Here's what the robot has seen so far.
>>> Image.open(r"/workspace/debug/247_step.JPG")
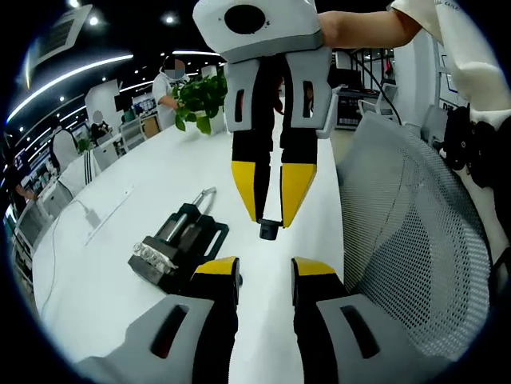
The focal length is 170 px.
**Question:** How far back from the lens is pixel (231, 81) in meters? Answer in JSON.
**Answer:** {"estimate_m": 0.115}

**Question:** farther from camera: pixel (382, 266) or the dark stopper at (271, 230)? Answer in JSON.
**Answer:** {"estimate": "pixel (382, 266)"}

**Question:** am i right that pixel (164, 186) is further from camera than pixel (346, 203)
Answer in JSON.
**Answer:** {"estimate": true}

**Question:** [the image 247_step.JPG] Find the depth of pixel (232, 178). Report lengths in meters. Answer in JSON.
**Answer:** {"estimate_m": 0.409}

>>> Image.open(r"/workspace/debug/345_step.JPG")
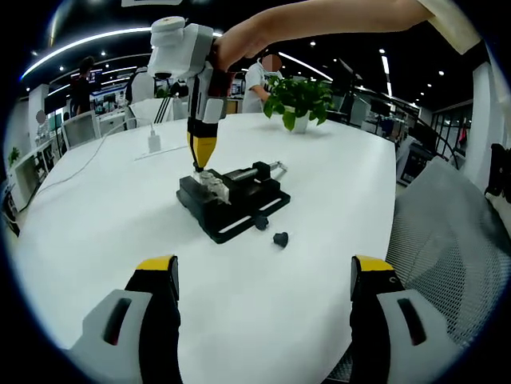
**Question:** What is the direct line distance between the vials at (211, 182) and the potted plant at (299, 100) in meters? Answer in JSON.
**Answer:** {"estimate_m": 0.645}

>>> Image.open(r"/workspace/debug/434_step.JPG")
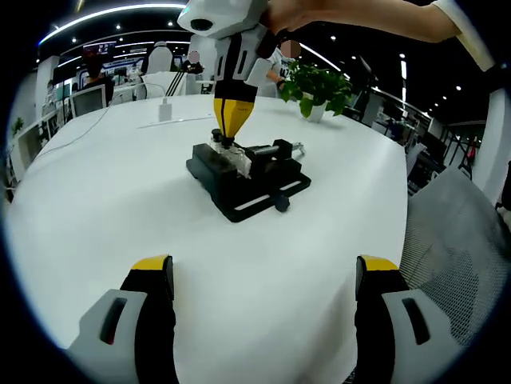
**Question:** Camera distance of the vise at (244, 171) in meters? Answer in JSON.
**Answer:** {"estimate_m": 0.192}

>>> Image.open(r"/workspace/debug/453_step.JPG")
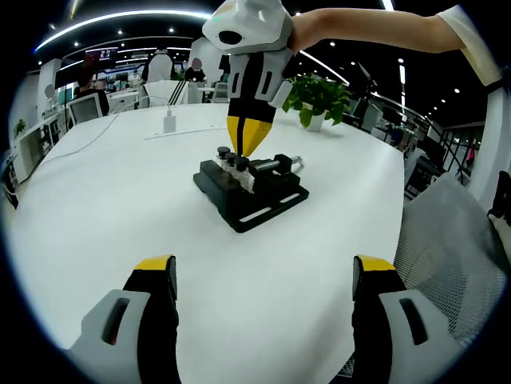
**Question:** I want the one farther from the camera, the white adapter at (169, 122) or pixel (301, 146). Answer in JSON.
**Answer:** {"estimate": "pixel (301, 146)"}

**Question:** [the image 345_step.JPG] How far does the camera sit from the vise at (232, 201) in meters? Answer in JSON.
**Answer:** {"estimate_m": 0.223}

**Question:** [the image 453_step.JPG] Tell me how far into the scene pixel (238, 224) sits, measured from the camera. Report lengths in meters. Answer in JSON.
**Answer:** {"estimate_m": 0.196}

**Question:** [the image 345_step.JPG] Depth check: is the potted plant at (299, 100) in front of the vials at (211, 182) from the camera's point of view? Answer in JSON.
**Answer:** {"estimate": false}

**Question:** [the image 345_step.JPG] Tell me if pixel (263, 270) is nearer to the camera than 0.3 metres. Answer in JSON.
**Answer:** {"estimate": true}

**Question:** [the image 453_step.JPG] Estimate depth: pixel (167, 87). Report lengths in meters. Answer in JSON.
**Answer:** {"estimate_m": 0.865}

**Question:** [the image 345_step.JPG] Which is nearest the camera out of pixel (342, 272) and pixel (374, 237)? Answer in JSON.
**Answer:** {"estimate": "pixel (342, 272)"}

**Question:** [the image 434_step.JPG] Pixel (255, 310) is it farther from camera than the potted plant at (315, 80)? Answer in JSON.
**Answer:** {"estimate": false}

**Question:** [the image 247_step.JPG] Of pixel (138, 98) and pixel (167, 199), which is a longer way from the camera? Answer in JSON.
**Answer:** {"estimate": "pixel (138, 98)"}

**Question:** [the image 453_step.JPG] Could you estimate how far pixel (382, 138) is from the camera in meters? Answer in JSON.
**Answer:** {"estimate_m": 3.732}

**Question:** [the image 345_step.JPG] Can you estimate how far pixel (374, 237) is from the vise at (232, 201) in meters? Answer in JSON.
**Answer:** {"estimate_m": 0.225}

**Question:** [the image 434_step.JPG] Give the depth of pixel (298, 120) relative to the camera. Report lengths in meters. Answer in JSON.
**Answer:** {"estimate_m": 0.704}

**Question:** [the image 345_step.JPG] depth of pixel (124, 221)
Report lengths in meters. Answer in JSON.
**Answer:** {"estimate_m": 0.190}

